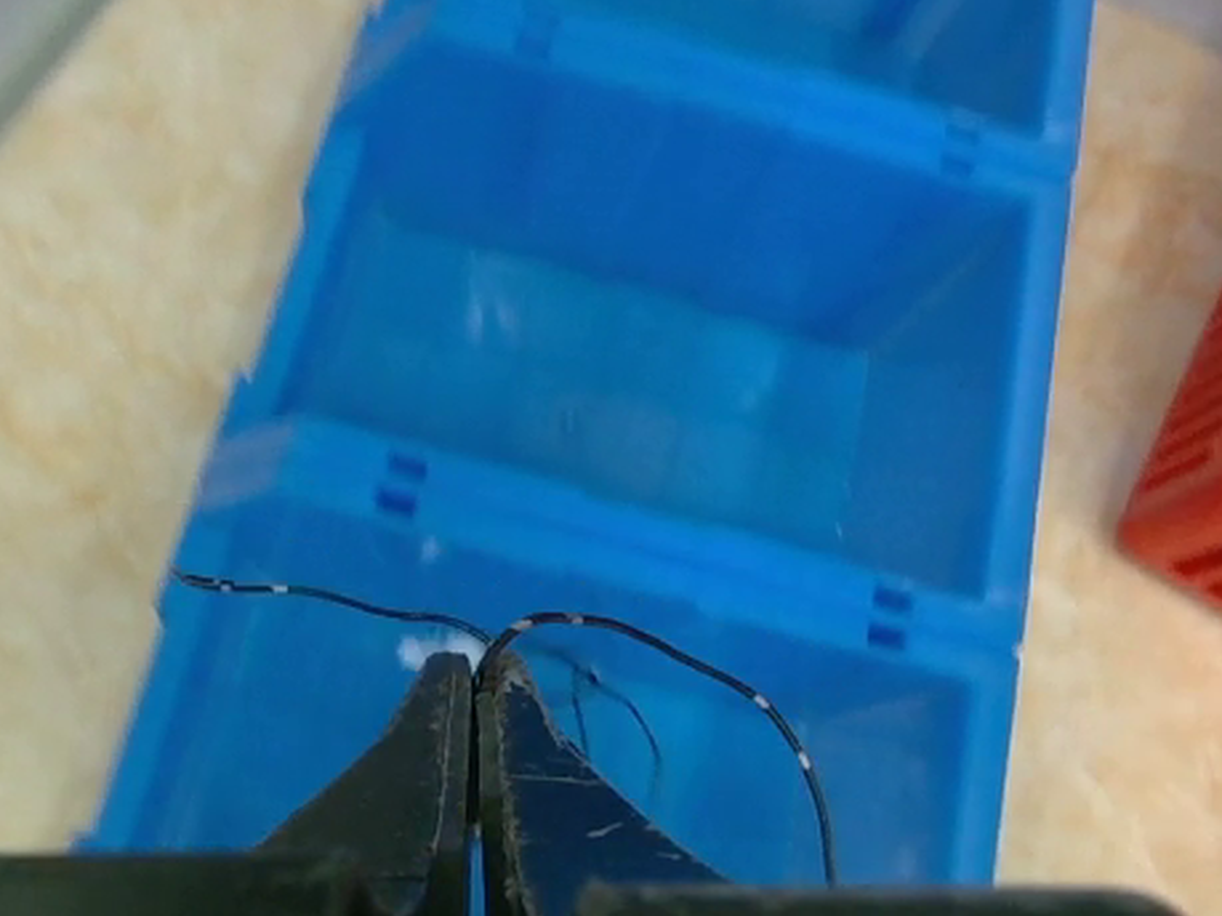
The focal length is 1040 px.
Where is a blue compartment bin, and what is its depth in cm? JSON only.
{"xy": [650, 288], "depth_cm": 40.8}
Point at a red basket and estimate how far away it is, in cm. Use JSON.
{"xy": [1218, 515], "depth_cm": 34.4}
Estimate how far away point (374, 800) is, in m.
0.09
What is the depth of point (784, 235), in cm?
35.6
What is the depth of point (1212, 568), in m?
0.37
